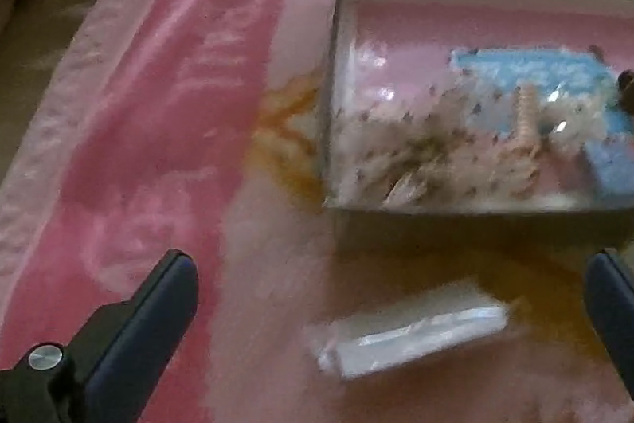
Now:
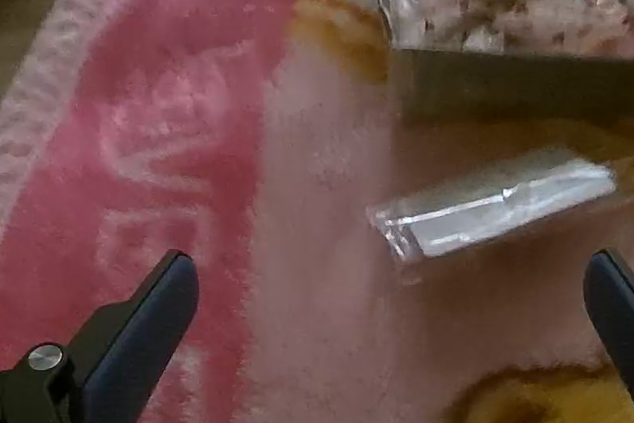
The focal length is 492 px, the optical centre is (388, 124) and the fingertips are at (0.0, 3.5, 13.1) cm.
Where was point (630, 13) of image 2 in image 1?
[549, 151]
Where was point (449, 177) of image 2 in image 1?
[372, 305]
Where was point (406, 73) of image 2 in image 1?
[337, 220]
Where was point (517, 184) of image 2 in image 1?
[423, 319]
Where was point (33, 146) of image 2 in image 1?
[24, 247]
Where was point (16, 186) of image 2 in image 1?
[11, 283]
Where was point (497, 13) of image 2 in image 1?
[424, 158]
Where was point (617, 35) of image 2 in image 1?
[525, 187]
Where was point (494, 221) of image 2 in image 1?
[400, 351]
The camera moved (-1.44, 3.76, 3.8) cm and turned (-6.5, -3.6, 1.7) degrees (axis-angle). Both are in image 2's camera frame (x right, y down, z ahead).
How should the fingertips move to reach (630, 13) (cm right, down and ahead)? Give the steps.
Match in image 1: (549, 151)
Lens distortion: too large to triangulate
Depth by eye ≈ 22.9 cm
Right of the camera ≈ 12.6 cm
Down from the camera ≈ -5.8 cm
Offset = (right, down, depth) − fingertips = (12.6, -5.8, 22.9) − (0.0, 3.5, 13.1) = (12.6, -9.3, 9.8) cm
Would the fingertips close on that exact spot? no
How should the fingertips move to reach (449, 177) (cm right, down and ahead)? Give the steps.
Match in image 1: (372, 305)
Lens distortion: too large to triangulate
Depth by eye ≈ 18.3 cm
Right of the camera = (x − centre x) × depth / focal length = (449 − 388) × 18.3 / 492 = 2.3 cm
Down from the camera = (y − centre y) × depth / focal length = (177 − 124) × 18.3 / 492 = 2.0 cm
Offset = (right, down, depth) − fingertips = (2.3, 2.0, 18.3) − (0.0, 3.5, 13.1) = (2.3, -1.5, 5.2) cm
Would the fingertips close on that exact spot? no
